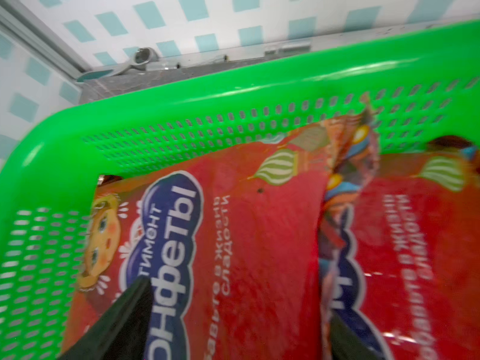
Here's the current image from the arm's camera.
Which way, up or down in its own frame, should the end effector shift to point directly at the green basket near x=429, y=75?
up
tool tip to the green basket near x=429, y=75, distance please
140 millimeters
